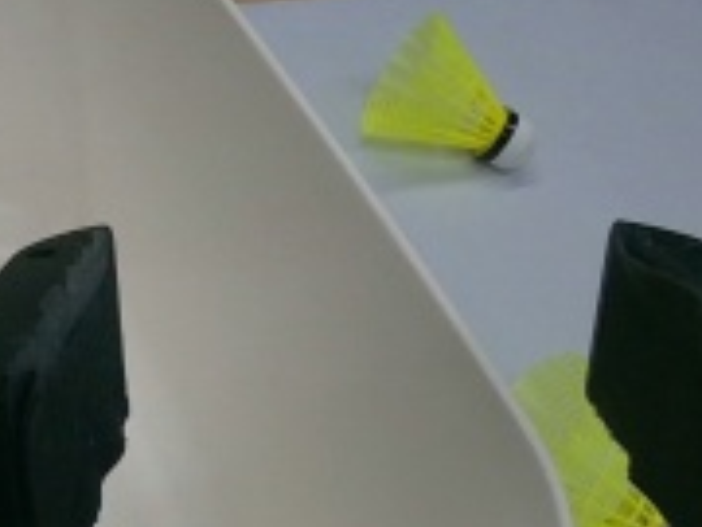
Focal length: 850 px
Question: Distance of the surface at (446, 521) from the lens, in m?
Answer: about 0.156 m

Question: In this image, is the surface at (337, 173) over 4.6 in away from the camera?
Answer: yes

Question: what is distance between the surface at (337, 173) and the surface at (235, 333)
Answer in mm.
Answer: about 76 mm

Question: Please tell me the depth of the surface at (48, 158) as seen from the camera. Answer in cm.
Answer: about 30.6 cm

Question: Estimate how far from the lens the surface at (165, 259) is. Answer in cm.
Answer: about 26.1 cm

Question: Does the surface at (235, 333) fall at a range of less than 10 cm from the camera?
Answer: no

